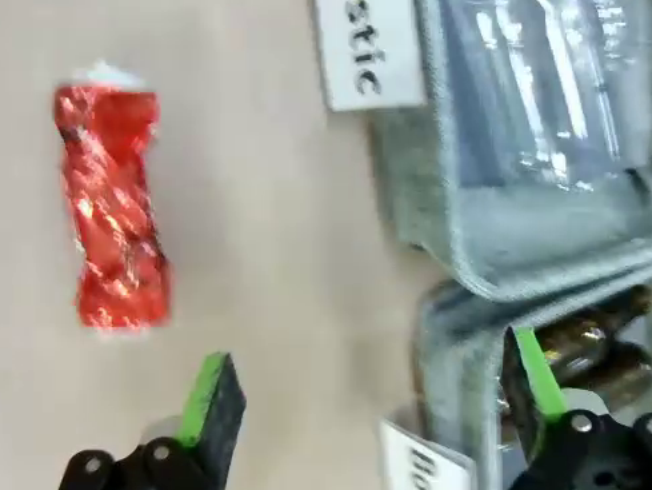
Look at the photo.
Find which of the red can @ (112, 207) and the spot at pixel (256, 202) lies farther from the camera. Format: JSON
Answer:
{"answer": "spot at pixel (256, 202)"}
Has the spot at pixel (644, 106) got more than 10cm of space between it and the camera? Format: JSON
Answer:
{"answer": true}
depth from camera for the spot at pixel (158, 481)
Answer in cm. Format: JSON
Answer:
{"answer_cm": 9.0}
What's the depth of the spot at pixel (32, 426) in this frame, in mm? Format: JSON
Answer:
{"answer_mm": 261}
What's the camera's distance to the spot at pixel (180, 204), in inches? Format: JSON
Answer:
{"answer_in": 10.3}
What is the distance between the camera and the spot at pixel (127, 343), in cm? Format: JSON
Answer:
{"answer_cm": 26.9}
